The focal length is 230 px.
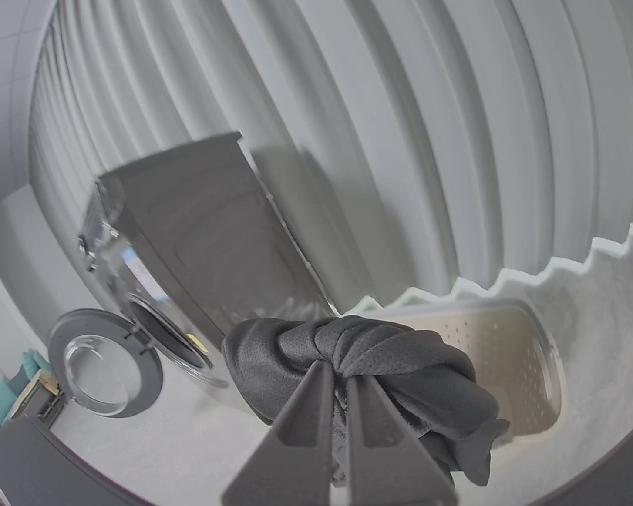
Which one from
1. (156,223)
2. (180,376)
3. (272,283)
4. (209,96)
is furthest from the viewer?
(180,376)

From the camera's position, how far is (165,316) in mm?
466

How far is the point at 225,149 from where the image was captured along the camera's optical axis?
0.532 meters

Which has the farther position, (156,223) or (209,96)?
(209,96)

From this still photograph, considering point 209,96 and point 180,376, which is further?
point 180,376

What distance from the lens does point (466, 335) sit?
403mm

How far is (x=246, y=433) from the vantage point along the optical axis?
703 millimetres

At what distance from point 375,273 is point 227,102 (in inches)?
31.73

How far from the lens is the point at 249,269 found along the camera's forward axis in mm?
533

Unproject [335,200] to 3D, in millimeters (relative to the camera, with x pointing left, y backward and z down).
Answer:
(-62, -736, -174)

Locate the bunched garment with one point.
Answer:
(368, 359)

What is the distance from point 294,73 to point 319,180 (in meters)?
0.353

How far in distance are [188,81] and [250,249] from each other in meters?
0.717

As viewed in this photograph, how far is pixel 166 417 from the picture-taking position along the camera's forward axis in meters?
0.909

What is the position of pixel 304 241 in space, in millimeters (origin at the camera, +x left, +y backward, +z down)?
(47, -846, -44)

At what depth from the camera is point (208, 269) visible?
0.440 metres

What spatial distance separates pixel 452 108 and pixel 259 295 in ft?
2.303

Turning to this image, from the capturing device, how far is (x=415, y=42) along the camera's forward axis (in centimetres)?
41.6
